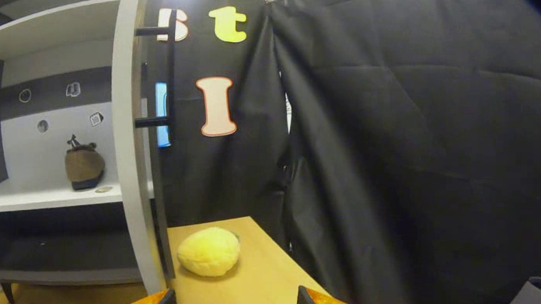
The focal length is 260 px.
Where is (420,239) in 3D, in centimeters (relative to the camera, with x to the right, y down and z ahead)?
(48.5, 28.0, 63.3)

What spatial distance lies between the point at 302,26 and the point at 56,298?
1.407 metres

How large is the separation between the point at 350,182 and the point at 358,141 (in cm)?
16.9

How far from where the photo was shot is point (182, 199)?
0.987 m

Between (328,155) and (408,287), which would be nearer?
(408,287)

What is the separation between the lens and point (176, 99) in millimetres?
937

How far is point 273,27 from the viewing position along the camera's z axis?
1.117 metres

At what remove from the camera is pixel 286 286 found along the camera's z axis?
22.55 inches

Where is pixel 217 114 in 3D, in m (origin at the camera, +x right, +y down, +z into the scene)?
(-0.226, -0.188, 1.050)

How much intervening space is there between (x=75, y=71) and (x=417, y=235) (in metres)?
1.161

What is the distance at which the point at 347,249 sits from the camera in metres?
0.820

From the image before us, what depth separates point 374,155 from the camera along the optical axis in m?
0.772

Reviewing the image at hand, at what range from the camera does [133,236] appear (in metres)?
0.181

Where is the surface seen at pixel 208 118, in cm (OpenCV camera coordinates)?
(-25.9, -16.7, 103.1)

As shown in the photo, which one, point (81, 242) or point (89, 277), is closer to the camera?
point (89, 277)

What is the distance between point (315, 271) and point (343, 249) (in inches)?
8.39

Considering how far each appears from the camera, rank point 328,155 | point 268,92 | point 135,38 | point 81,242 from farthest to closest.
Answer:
point 268,92 → point 328,155 → point 81,242 → point 135,38

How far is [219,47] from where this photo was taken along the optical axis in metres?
1.030

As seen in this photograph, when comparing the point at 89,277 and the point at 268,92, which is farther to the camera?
the point at 268,92

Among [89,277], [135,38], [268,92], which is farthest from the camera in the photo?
[268,92]

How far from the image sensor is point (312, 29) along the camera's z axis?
3.043ft

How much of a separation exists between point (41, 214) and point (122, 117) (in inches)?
26.93

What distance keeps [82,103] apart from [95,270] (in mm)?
507
